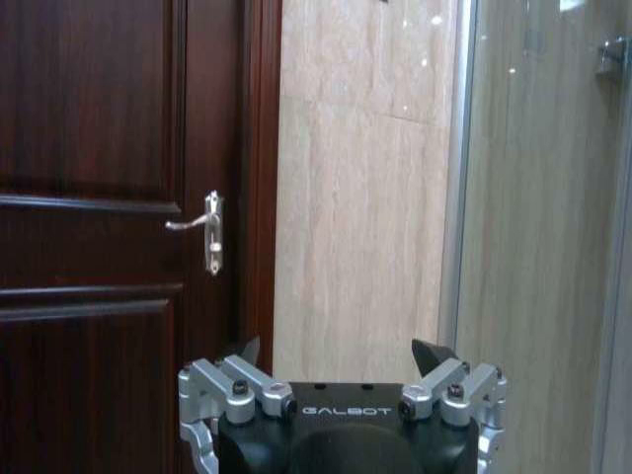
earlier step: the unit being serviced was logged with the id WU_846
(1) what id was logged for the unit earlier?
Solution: WU_846
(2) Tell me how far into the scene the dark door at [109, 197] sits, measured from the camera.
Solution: The distance from the camera to the dark door at [109, 197] is 649 millimeters.
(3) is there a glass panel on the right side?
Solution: yes, there is
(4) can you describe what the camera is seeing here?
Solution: there's a dark reddish-brown wooden door with a silver lever handle on the left, next to a beige stone-look wall. a glass panel with a metal edge is on the right. a black and silver robot gripper sticks up at the bottom of the view.
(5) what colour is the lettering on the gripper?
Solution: white or light grey
